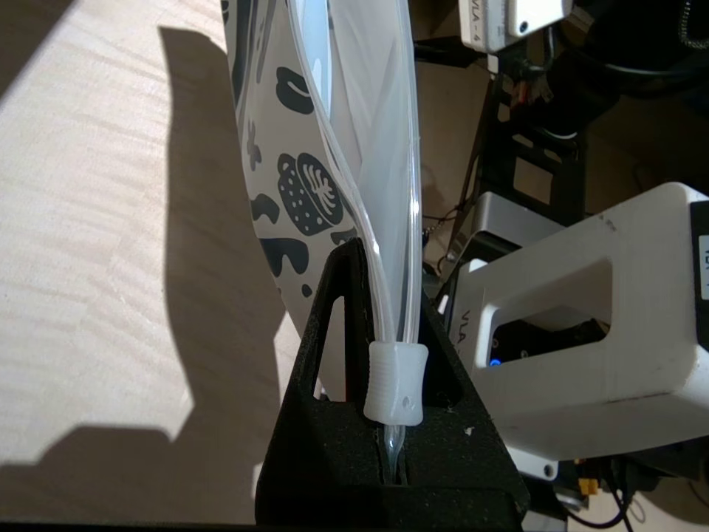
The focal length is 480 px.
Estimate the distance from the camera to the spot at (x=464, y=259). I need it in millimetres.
532 mm.
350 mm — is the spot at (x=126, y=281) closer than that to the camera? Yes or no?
Yes.
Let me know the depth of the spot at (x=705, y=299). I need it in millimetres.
265 mm.
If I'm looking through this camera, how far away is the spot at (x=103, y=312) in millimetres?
215 mm.
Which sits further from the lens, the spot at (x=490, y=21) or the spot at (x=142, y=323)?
The spot at (x=490, y=21).
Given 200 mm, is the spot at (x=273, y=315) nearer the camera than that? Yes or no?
No.
